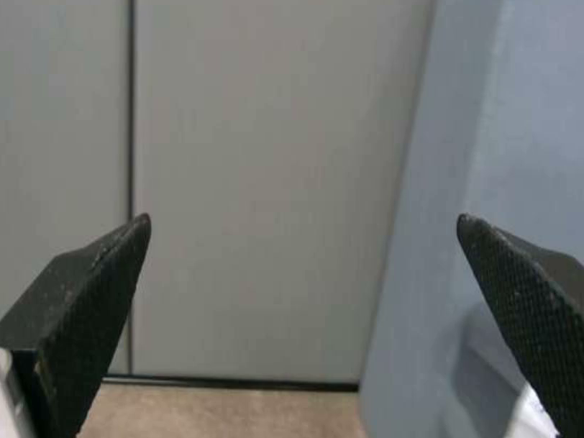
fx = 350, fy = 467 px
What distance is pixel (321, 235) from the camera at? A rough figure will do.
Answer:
Along the camera's viewing axis, pixel (321, 235) is 22 in out.
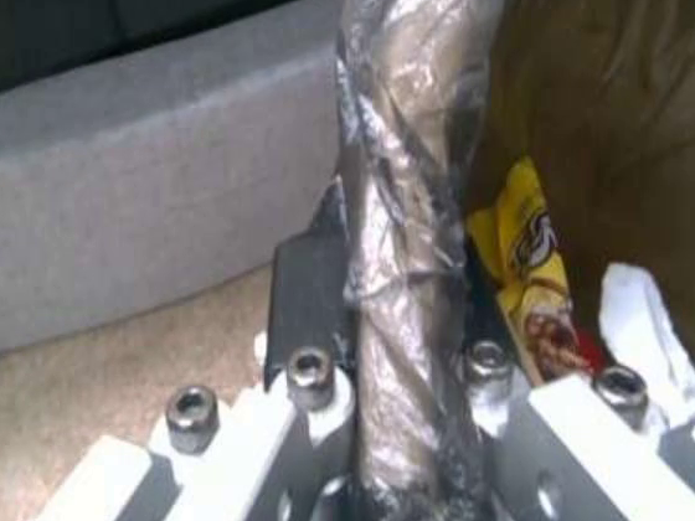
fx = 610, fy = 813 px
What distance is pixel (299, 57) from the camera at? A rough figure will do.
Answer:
Along the camera's viewing axis, pixel (299, 57) is 17 in out.
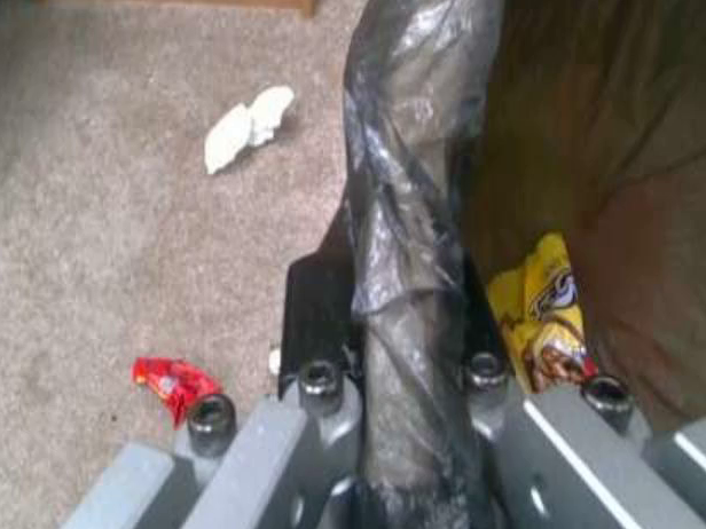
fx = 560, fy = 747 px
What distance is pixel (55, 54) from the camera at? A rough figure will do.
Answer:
Along the camera's viewing axis, pixel (55, 54) is 29 in out.
